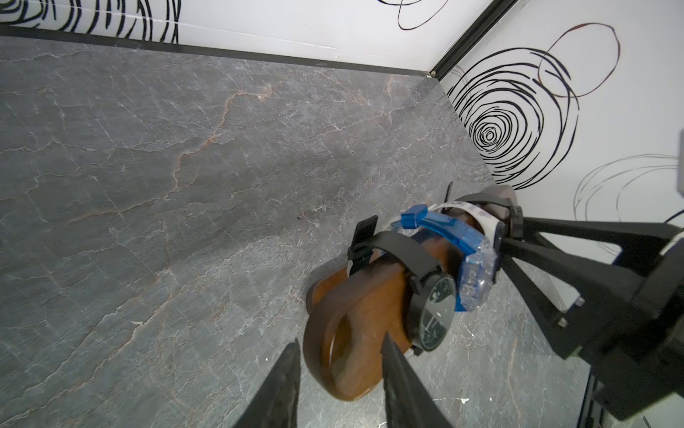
Moving forward 100 mm along where it's aimed, does the hand stay short of the blue watch at 475,273? (yes/no)
Answer: No
